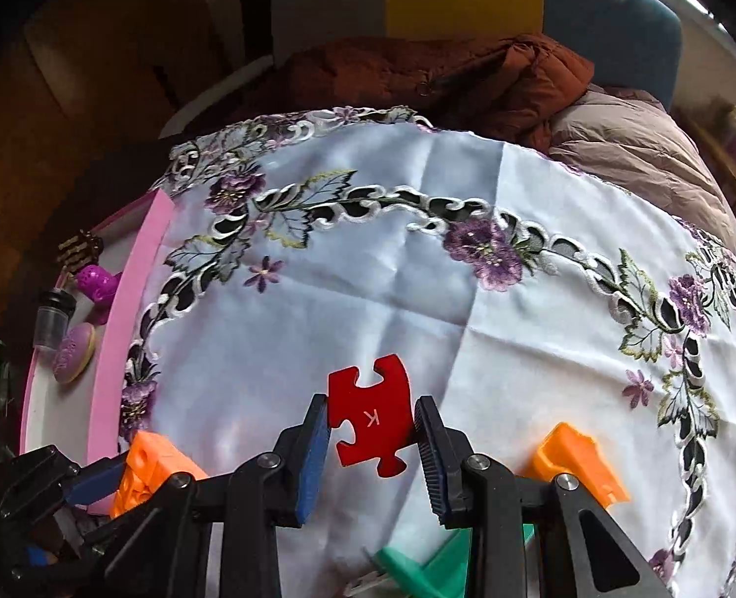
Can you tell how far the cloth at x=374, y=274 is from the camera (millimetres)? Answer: 192 millimetres.
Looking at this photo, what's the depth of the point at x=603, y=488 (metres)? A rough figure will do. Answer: 0.09 metres.
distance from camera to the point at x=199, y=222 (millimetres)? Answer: 243 millimetres.
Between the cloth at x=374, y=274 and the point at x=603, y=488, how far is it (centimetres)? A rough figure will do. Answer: 18 centimetres.
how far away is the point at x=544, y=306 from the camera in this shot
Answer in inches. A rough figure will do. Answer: 7 inches.
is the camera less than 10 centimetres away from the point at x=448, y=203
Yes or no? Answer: No.
